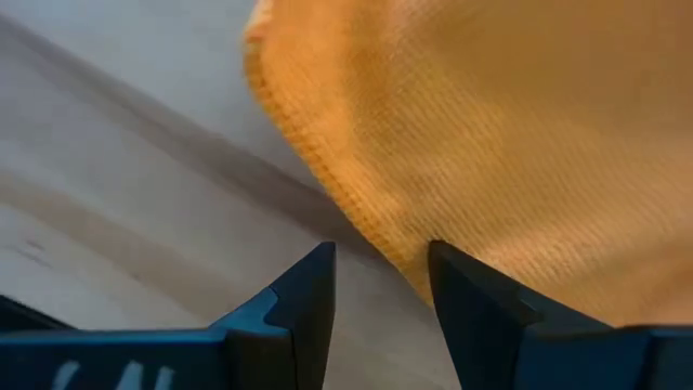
[request] Estimate depth: the surface at (304, 355). I need it in m. Number only.
[reply] 0.065
[request] Depth reading at the surface at (360, 294) in m? Number only.
[reply] 0.117
[request] please estimate depth for the surface at (282, 35)
I need it in m. Number only.
[reply] 0.086
[request] Straight-line distance, the surface at (553, 187) to the surface at (166, 21) in m? Number only.
[reply] 0.116
[request] What's the z-distance of the surface at (287, 237) from the camera in m? Number only.
[reply] 0.112
